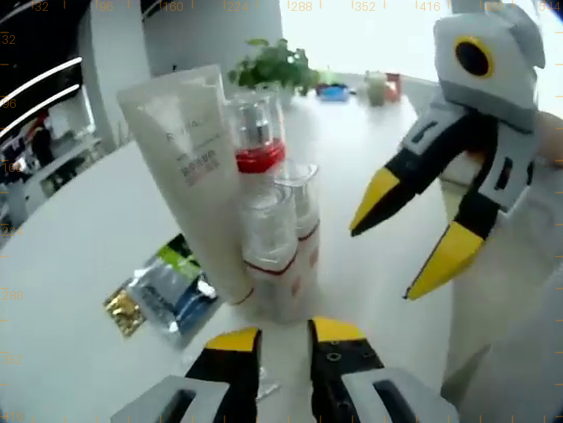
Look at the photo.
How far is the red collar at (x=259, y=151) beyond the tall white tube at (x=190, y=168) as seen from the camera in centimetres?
4.0cm.

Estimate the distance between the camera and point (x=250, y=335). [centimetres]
8.9cm.

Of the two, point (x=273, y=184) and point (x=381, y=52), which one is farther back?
Point (x=381, y=52).

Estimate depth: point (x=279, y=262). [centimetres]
12.0cm.

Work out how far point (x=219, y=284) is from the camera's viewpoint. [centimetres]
14.3cm.

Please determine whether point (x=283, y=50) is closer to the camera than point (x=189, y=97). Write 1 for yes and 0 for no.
0

